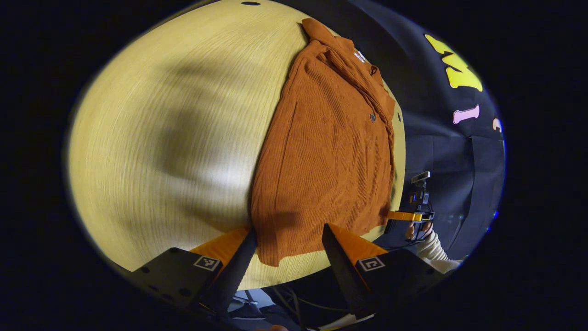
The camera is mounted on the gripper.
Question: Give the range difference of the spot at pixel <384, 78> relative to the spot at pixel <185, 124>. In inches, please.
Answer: 10.4 inches

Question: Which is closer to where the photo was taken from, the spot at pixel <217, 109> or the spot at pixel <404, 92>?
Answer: The spot at pixel <217, 109>

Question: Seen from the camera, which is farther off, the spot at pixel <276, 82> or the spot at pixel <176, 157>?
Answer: The spot at pixel <276, 82>

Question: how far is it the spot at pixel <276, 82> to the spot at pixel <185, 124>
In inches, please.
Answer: 4.6 inches

